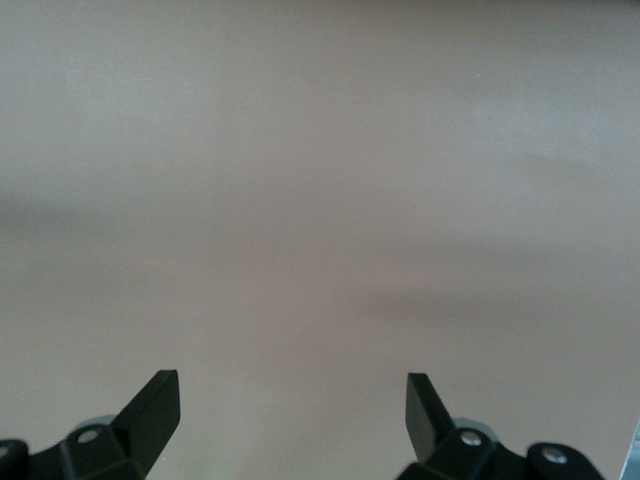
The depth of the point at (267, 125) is 530 millimetres.
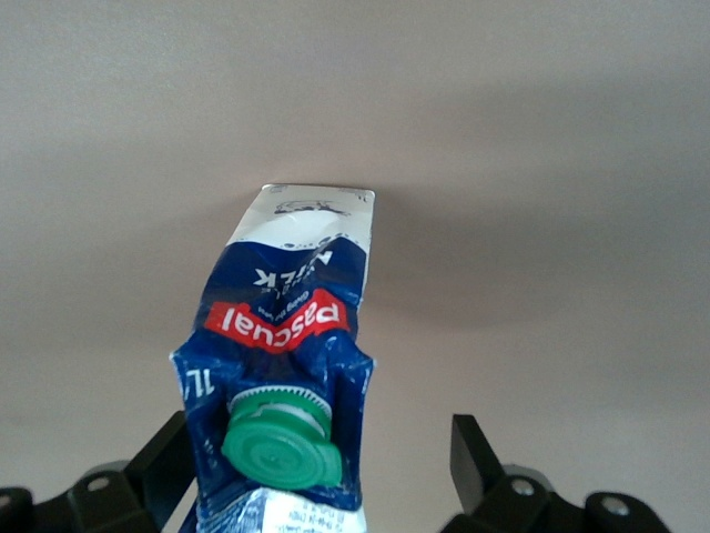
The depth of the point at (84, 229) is 298 millimetres.
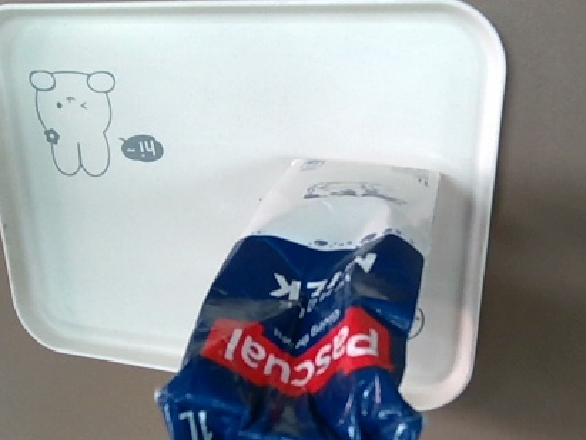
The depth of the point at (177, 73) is 318 millimetres.
